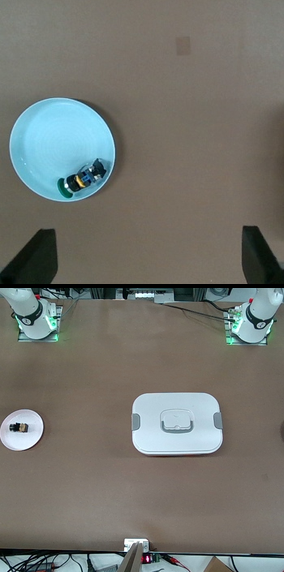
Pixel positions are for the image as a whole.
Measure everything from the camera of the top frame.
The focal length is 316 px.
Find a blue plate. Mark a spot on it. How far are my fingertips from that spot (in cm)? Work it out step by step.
Where the fingertips would meet: at (151, 233), depth ≈ 16.4 cm
Blue plate: at (52, 144), depth ≈ 55.7 cm
Ahead = object depth - fingertip depth = 55.7 - 16.4 = 39.3 cm
Right of the fingertips ≈ -20.1 cm
Down from the fingertips ≈ -1.0 cm
Straight-line distance = √(ahead² + right² + down²) = √(39.3² + (-20.1)² + (-1.0)²) = 44.2 cm
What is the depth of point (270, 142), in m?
0.542
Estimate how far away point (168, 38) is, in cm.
52.2
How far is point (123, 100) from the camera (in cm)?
54.2
